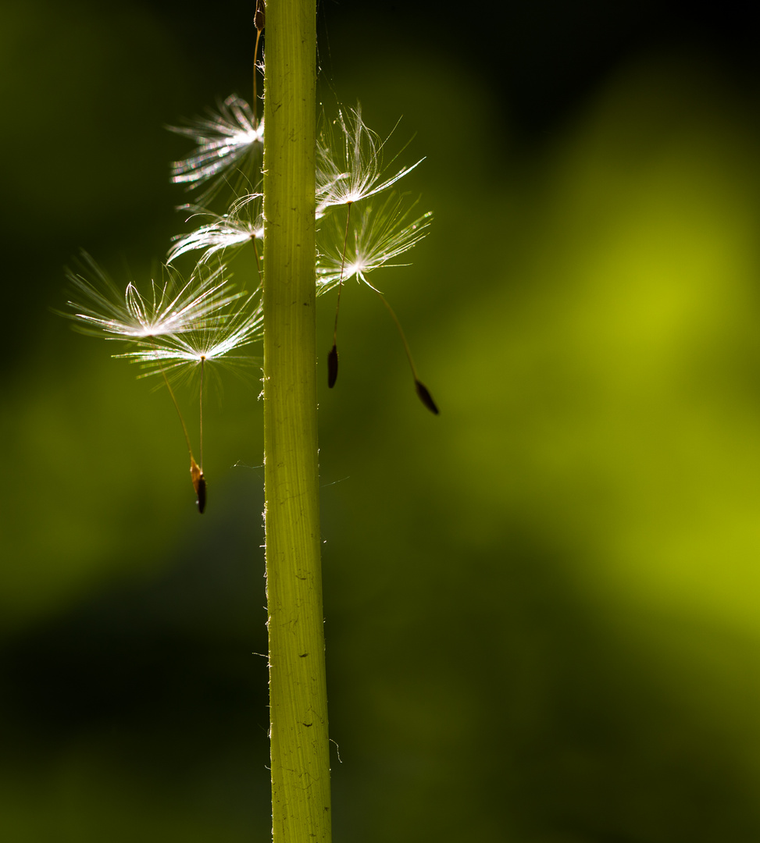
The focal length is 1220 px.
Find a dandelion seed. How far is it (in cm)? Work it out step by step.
Position in the image: (196, 361)
Edge pixels: (199, 512), (251, 296)
Span in the image = √((251 − 199)² + (512 − 296)²) = 222 px
True span ≈ 1.9 cm
Depth = focal length × true span / span in the image = 1220 × 1.9 / 222 = 10.4 cm
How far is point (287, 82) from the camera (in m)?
0.081
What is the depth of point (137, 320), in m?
0.103
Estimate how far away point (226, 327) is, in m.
0.103
